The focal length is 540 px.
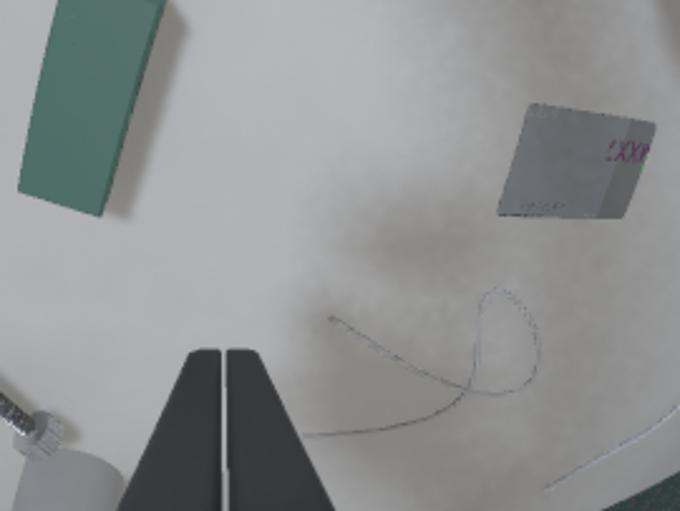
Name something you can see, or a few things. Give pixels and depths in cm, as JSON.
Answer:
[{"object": "bolt", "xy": [31, 431], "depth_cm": 24.8}, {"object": "card", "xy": [575, 164], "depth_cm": 23.7}, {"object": "block", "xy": [89, 89], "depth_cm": 15.1}]

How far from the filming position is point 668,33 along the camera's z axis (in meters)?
0.212

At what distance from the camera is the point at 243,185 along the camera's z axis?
0.206 meters

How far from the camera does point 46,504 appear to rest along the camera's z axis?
0.823 ft

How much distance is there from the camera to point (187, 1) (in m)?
0.162

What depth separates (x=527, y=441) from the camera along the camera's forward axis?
1.224 ft

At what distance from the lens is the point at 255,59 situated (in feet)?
0.587

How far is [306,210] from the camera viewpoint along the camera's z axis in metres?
0.219

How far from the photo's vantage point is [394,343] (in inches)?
10.85
